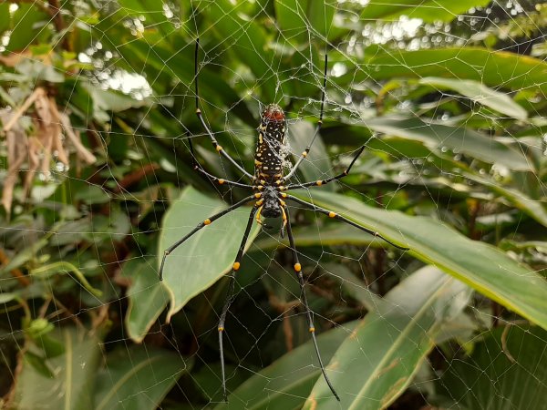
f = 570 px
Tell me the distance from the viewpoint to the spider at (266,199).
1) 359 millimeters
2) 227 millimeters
2
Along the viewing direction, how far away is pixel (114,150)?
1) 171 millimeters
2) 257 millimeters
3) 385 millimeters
2
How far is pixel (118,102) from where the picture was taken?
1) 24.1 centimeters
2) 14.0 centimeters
1
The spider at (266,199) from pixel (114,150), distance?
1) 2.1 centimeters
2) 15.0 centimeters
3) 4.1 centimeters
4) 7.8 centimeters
4
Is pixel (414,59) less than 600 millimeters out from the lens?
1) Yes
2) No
1
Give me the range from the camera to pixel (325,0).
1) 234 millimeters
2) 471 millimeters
1
